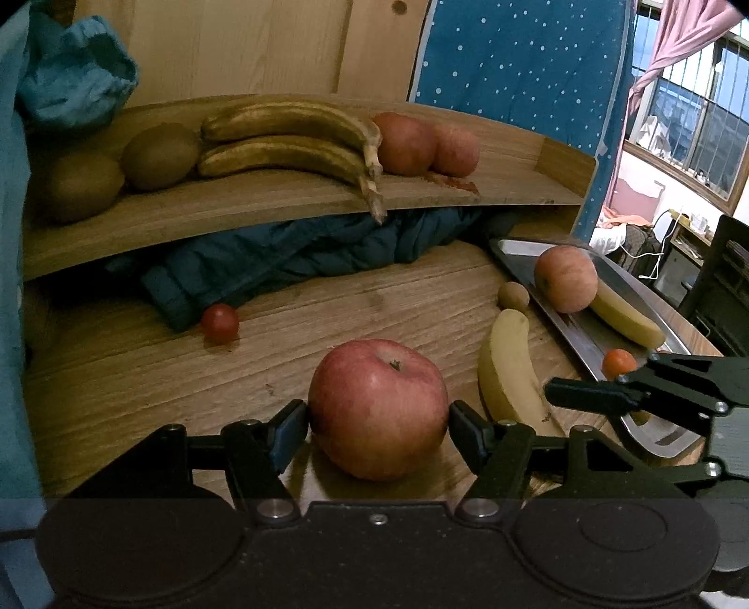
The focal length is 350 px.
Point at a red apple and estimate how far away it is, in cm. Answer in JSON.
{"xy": [374, 402], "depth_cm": 13.0}
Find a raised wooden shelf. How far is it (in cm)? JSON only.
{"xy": [280, 197], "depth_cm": 23.5}
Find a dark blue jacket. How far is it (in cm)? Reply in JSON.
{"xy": [304, 258], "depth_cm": 26.1}
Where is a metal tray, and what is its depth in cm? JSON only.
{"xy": [520, 253], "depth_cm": 38.9}
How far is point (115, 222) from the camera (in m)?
0.178
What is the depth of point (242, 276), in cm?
22.1
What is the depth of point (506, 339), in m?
0.219
